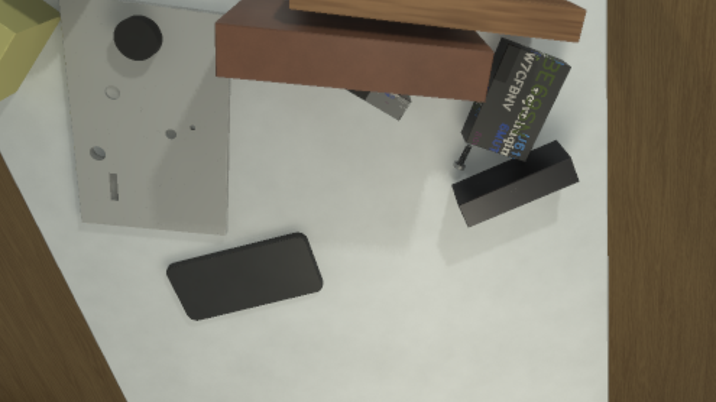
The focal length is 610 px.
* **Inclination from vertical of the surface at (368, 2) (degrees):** 90
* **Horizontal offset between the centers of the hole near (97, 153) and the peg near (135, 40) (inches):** 5
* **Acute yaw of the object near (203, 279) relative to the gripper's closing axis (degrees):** 14
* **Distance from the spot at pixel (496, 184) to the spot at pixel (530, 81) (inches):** 4
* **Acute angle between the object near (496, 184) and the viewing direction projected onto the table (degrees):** 64
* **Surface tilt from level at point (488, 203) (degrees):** 1
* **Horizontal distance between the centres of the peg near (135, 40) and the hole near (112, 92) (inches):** 2
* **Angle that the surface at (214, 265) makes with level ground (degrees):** 1
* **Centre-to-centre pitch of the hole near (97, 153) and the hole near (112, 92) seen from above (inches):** 2
